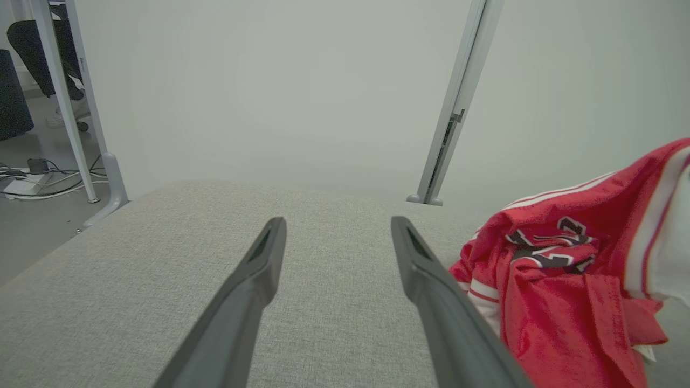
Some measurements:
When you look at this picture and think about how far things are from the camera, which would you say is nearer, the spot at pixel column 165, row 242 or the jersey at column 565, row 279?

Closer: the jersey at column 565, row 279

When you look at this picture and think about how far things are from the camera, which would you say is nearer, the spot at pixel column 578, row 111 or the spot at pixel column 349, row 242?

Closer: the spot at pixel column 349, row 242

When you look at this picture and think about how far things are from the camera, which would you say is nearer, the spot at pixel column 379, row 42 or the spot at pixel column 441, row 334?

Closer: the spot at pixel column 441, row 334

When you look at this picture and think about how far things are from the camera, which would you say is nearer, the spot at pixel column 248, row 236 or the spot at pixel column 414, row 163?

Closer: the spot at pixel column 248, row 236

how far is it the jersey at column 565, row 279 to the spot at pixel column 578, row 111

Approximately 75.5 centimeters.

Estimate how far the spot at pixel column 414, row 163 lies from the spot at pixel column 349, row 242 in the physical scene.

~52.3 centimeters

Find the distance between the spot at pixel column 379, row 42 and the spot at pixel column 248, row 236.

Just about 58.6 centimeters.

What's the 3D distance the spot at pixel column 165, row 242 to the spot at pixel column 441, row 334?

The distance is about 32.7 centimeters.

